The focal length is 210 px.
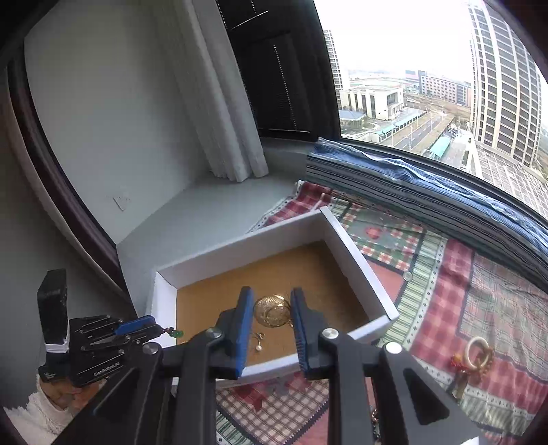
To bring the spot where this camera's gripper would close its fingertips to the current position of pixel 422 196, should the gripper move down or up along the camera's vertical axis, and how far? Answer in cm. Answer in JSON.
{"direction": "up", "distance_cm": 15.0}

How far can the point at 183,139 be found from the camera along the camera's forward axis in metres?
0.92

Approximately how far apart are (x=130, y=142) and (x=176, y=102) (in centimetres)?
29.5

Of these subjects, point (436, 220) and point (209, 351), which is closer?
point (209, 351)

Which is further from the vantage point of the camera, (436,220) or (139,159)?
(139,159)

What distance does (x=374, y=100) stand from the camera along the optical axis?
1.768 ft

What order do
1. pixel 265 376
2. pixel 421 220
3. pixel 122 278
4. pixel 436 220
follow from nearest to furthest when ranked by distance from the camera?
pixel 265 376 < pixel 436 220 < pixel 421 220 < pixel 122 278

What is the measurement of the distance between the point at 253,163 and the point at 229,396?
2.767 ft

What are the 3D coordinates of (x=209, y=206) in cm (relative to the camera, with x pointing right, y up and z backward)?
(-26.0, 12.9, -86.0)

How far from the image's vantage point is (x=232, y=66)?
583 mm

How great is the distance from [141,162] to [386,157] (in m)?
1.03

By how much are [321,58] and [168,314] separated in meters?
0.93

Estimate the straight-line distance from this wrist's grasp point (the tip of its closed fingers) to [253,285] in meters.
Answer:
0.40

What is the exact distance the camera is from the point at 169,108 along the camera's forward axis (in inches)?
31.09

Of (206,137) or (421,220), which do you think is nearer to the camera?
(421,220)

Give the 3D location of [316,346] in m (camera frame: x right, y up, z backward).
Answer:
(0.018, -0.042, -0.072)

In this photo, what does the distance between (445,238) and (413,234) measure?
10.3cm

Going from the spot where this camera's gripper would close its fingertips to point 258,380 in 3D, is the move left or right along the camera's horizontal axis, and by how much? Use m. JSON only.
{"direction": "left", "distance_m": 0.024}

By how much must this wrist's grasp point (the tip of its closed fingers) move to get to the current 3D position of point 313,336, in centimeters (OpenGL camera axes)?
(1.6, -0.4, 5.2)

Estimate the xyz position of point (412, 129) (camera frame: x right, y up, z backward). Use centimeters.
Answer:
(46.6, 35.2, -50.8)

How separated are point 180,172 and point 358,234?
2.970 ft

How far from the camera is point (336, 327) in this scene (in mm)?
392

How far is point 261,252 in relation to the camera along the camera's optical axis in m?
0.55

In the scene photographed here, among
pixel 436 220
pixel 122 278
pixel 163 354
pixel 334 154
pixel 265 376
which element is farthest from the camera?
pixel 122 278

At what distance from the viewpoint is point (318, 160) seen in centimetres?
69.1

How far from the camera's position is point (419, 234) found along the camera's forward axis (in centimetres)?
47.7

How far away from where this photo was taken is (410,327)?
34.0 cm
